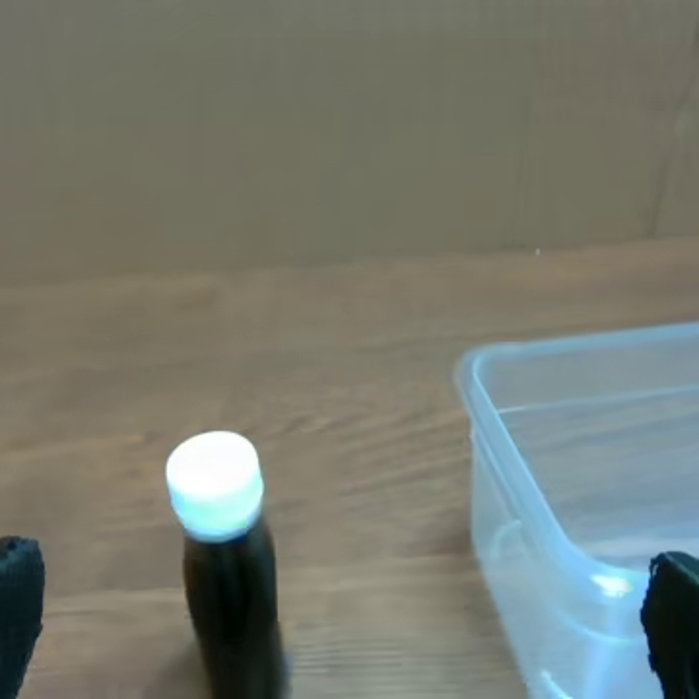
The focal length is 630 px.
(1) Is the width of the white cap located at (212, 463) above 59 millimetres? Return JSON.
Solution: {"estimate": false}
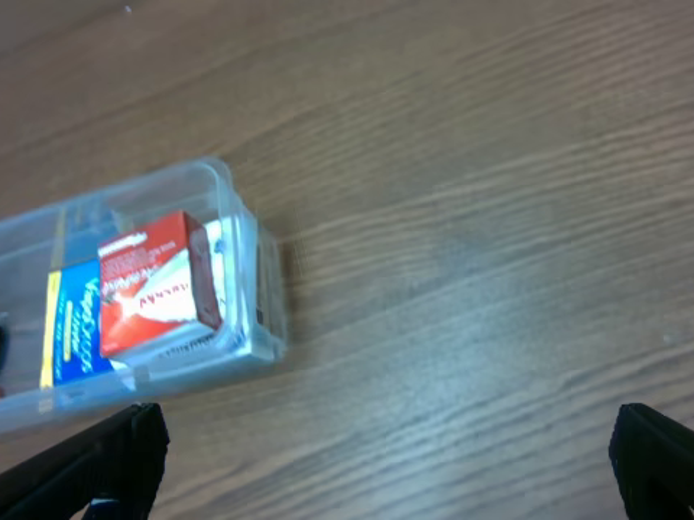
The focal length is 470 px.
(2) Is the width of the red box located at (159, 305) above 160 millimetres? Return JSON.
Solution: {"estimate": false}
